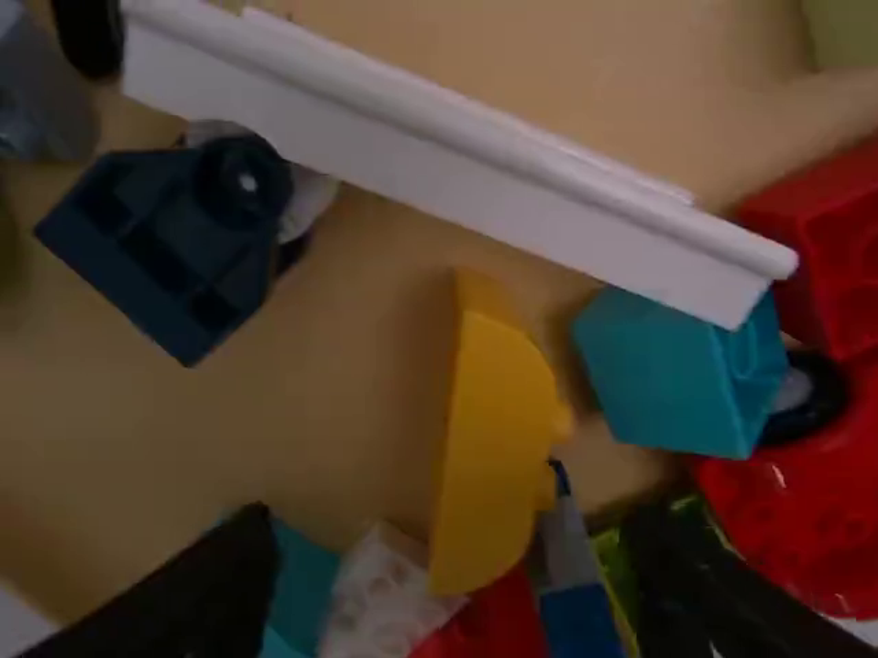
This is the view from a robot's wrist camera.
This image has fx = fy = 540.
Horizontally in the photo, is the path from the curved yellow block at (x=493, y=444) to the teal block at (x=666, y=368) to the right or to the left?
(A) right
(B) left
(A) right
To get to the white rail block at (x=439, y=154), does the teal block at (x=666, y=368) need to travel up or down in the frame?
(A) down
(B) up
(B) up
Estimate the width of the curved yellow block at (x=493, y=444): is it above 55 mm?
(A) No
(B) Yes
(A) No
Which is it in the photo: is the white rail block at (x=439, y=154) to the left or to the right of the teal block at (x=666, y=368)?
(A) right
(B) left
(B) left
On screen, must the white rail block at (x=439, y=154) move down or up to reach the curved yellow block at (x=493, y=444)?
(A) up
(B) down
(B) down
